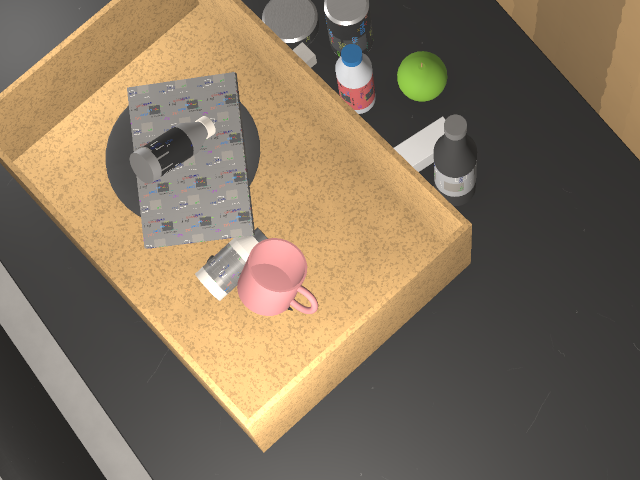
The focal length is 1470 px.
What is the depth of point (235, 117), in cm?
208.3
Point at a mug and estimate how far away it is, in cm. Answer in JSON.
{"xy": [274, 279], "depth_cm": 207.4}
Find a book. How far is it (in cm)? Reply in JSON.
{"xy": [203, 179], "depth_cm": 208.7}
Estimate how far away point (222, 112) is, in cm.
208.6
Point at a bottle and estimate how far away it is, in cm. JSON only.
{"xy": [455, 162], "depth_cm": 199.3}
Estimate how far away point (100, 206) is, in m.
2.183
